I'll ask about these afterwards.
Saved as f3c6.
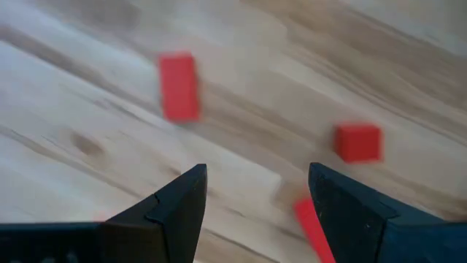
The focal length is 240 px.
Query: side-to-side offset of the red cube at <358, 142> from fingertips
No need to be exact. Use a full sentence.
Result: For the fingers to line up with the red cube at <358, 142>, the hand should shift 3 inches to the right.
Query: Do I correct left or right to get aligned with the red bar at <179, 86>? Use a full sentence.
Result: To grasp the red bar at <179, 86>, the jaws have to slide left.
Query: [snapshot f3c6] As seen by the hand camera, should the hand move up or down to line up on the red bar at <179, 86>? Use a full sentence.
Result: In the wrist camera frame, the gripper points at the red bar at <179, 86> by going up.
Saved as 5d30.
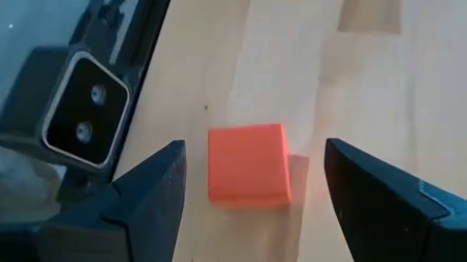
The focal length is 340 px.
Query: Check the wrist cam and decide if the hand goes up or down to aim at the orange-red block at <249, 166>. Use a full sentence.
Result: To point right at the orange-red block at <249, 166>, the image-frame shift for the gripper is down.
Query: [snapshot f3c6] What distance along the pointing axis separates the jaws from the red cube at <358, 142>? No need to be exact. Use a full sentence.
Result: The axial distance from the jaws to the red cube at <358, 142> is 3 inches.
